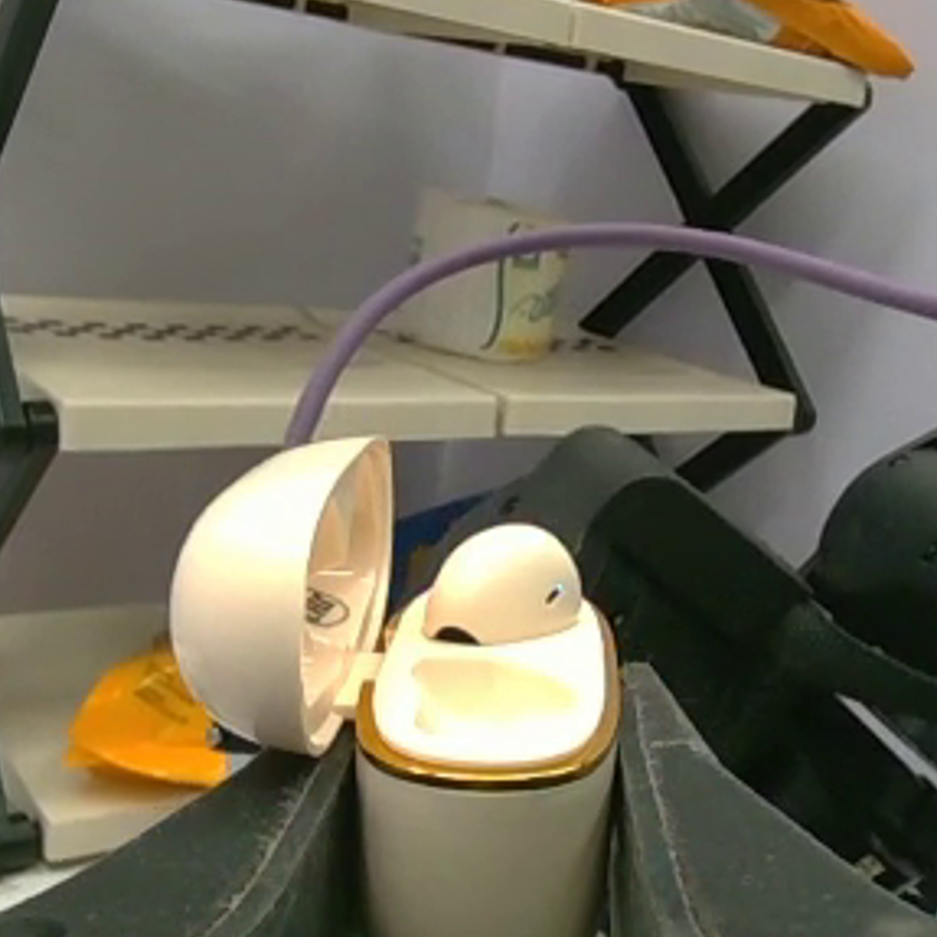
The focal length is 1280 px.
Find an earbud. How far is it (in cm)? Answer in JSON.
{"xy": [504, 586], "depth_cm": 12.5}
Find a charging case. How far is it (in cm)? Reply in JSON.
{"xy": [484, 739], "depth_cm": 10.4}
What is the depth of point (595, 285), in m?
0.988
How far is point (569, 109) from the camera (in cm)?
97.7
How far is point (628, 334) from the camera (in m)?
0.973
